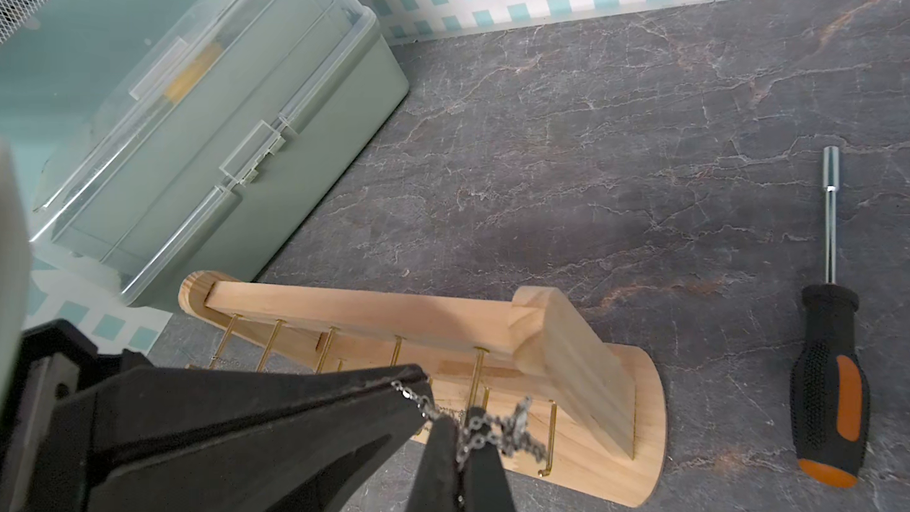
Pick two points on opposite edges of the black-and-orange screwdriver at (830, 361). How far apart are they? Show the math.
Real span ≈ 20.5 cm
Edges: (830, 147), (830, 484)
Span in the image = 484 - 147 = 337 px
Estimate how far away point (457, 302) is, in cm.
16.1
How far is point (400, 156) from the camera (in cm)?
53.2
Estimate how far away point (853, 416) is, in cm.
20.7
